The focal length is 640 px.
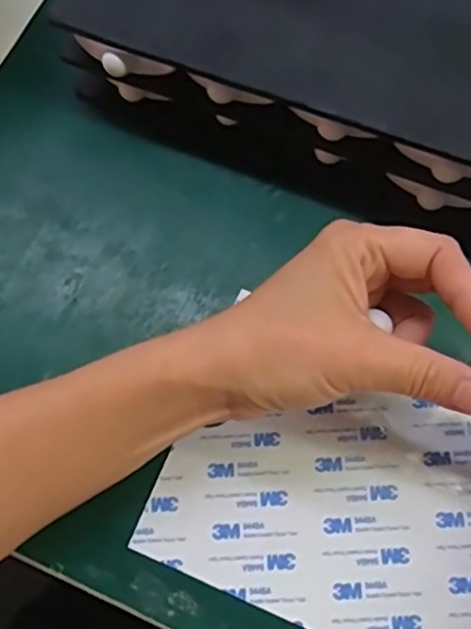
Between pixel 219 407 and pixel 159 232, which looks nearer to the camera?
pixel 219 407

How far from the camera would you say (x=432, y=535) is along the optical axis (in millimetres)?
293

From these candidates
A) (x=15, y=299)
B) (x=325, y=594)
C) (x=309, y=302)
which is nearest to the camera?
(x=309, y=302)

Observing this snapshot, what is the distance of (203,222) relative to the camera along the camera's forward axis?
357mm

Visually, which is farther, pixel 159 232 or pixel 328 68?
pixel 159 232

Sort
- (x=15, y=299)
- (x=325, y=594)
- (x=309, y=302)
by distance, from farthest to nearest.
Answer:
(x=15, y=299)
(x=325, y=594)
(x=309, y=302)

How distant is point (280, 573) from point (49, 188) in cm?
24.1

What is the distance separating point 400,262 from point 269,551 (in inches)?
5.66

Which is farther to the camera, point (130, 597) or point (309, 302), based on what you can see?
point (130, 597)

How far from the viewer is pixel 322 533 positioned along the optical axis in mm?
296

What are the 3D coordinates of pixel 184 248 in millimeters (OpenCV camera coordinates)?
(-28, -36, 350)

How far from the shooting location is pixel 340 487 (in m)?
0.303

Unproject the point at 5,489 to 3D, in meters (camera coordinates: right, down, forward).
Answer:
(-0.092, 0.070, 0.257)

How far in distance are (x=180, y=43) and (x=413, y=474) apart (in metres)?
0.240

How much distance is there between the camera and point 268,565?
29.3 centimetres

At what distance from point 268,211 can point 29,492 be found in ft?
0.627

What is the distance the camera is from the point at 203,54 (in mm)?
318

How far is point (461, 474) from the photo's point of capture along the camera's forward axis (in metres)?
0.302

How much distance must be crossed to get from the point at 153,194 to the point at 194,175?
0.027 meters

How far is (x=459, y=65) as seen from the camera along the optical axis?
308mm

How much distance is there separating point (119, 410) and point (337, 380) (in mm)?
87

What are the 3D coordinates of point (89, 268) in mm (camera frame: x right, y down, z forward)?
(-80, -25, 348)

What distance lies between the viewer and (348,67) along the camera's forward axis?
12.23 inches
